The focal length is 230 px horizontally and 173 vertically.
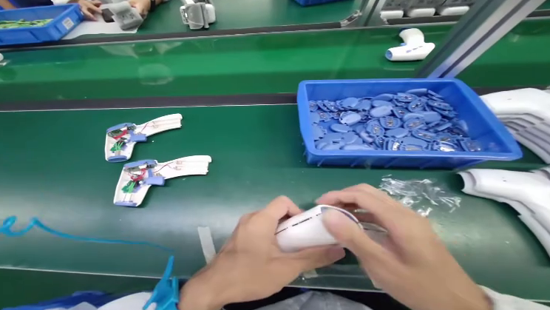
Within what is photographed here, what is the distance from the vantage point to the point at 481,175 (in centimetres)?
36.1

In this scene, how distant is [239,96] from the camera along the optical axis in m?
0.471

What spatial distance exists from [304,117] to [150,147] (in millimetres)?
271

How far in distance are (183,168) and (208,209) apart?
0.295 feet

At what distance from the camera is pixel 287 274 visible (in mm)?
232

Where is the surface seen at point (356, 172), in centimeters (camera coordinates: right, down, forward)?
(11.6, 3.2, 38.2)

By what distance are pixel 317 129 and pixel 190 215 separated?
26.4 cm

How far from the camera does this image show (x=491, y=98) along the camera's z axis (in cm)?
39.0

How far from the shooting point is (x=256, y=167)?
1.238ft

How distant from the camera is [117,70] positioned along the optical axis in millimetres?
890

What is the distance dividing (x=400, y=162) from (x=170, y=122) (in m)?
0.382

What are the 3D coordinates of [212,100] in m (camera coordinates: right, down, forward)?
(-0.130, -0.150, 0.454)

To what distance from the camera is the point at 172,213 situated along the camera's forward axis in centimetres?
32.7

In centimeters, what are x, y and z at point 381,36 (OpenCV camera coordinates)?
(27.8, -41.5, 61.3)

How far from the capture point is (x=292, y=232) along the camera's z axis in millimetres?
255

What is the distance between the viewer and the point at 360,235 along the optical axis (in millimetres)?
204

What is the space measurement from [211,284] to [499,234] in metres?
0.352
